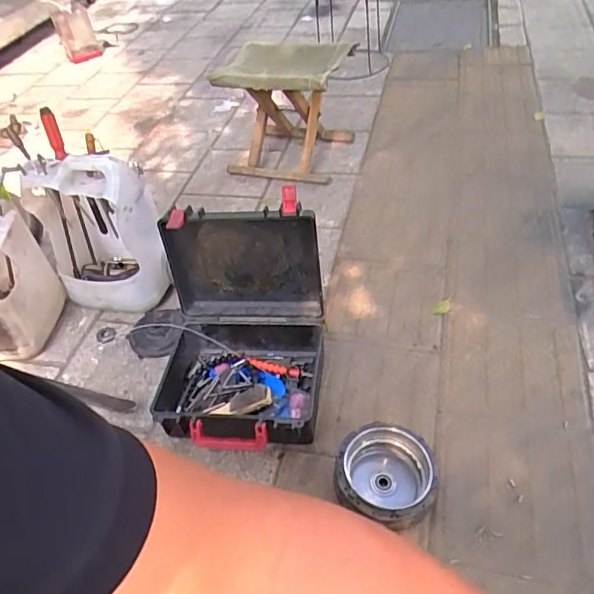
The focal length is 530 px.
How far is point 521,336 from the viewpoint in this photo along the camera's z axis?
1.02 meters

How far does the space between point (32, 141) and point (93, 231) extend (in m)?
0.81

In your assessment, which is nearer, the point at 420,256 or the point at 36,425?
the point at 36,425

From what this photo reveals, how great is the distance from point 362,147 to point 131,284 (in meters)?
0.81

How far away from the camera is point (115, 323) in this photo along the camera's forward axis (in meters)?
1.17

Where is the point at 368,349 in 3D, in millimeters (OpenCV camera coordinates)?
(140, 104, 1048)

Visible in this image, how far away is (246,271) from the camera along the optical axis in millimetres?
982

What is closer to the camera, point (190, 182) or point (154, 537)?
point (154, 537)

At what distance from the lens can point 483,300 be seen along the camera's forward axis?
110.3 cm

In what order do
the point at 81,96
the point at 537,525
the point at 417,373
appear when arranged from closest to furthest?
the point at 537,525 < the point at 417,373 < the point at 81,96

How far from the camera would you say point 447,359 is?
1.01 meters

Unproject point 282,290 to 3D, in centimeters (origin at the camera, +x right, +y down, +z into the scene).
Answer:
(-2.8, -1.2, 98.8)

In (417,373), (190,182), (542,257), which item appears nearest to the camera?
(417,373)

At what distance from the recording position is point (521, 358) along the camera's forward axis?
98.4 cm

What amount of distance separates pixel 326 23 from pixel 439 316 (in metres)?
1.68

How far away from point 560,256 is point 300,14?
1.85 m

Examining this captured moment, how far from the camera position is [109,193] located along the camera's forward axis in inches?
38.22

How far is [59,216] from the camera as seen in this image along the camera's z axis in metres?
1.11

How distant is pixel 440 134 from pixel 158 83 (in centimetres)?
109.1

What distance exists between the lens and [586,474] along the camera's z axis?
2.673 ft

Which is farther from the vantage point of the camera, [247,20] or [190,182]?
[247,20]

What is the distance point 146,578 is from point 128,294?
969 mm

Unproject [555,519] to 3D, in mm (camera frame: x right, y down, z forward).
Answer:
(378, 325, 776)
